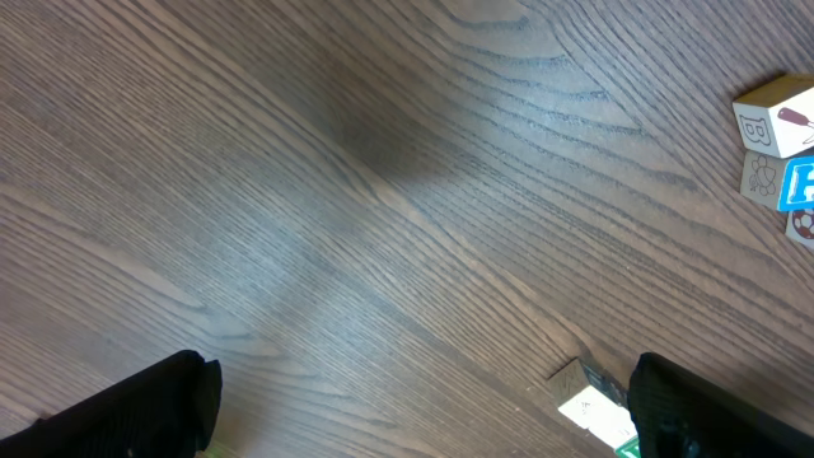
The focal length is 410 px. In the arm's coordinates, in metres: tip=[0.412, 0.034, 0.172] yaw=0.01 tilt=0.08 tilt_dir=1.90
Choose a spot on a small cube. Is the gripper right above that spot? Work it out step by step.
Small cube: at (776, 108)
Where the gripper would land: (414, 178)
Error right in the picture ≈ 0.181 m
Error up in the picture ≈ 0.048 m
Picture right, in the arm's axes = (cos(yaw), sin(yaw)) = (cos(0.01), sin(0.01)) = (1.000, 0.010)
Picture up, in the arm's axes = (-sin(yaw), cos(yaw)) = (-0.010, 1.000)
Move = error right · picture right + error up · picture up = 0.181 · (1.000, 0.010) + 0.048 · (-0.010, 1.000) = (0.181, 0.050) m
New position = tip + move = (0.412, 0.034) + (0.181, 0.050) = (0.593, 0.084) m
Length of the move = √(0.181² + 0.050²) = 0.188 m
Lined up (within 0.02 m)? 0.188 ≥ 0.02, so no
